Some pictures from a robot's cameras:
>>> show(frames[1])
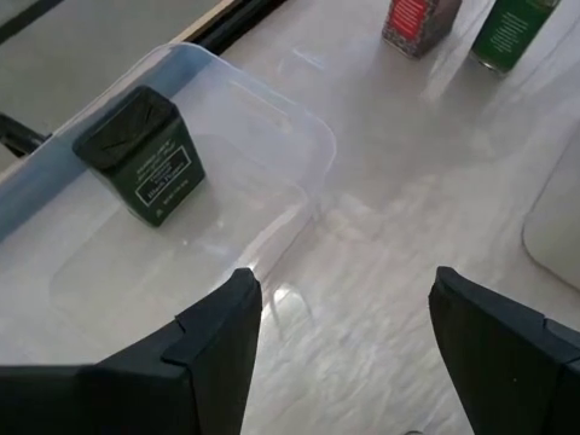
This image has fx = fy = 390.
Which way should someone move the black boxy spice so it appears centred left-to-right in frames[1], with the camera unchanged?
right
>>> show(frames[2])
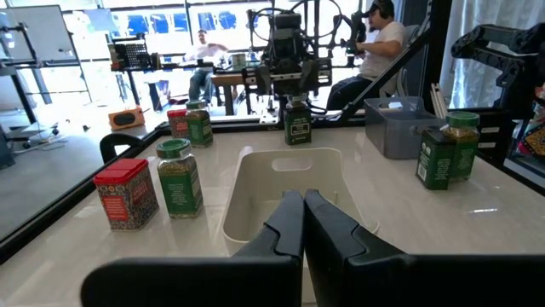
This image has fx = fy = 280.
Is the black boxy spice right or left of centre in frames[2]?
right
